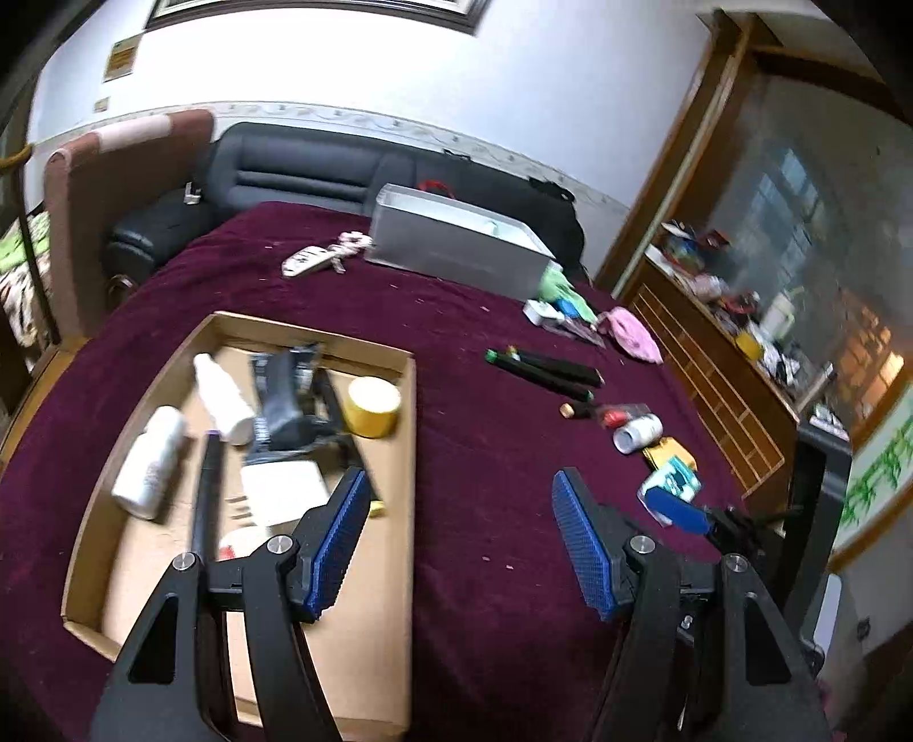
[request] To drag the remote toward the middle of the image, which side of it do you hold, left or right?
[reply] right
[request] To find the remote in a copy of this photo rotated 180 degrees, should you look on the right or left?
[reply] right
